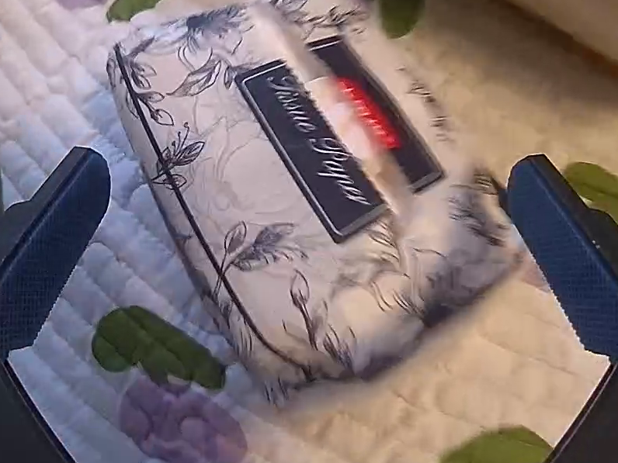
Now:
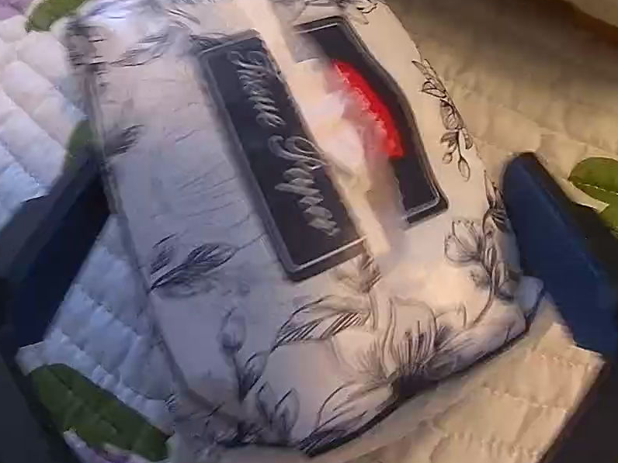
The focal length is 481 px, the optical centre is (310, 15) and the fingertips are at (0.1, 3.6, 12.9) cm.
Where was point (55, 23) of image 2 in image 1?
[135, 15]
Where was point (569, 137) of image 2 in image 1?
[562, 144]
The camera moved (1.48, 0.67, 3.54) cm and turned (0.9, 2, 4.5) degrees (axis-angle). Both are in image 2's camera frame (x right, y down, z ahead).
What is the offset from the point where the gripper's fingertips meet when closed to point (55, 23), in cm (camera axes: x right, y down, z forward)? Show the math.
In image 1: (135, 15)
Lens distortion: too large to triangulate
Depth by eye ~ 17.2 cm
Right of the camera ~ -10.1 cm
Down from the camera ~ 0.3 cm
From the fingertips = (right, down, depth) - fingertips = (-10.1, 0.3, 17.2) - (0.1, 3.6, 12.9) = (-10.2, -3.3, 4.3) cm
Is that point where the fingertips would close? no
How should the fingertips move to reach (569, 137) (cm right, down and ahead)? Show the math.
In image 1: (562, 144)
Lens distortion: too large to triangulate
Depth by eye ~ 13.8 cm
Right of the camera ~ 8.5 cm
Down from the camera ~ 4.0 cm
From the fingertips = (right, down, depth) - fingertips = (8.5, 4.0, 13.8) - (0.1, 3.6, 12.9) = (8.4, 0.4, 0.9) cm
Is that point where the fingertips would close? no
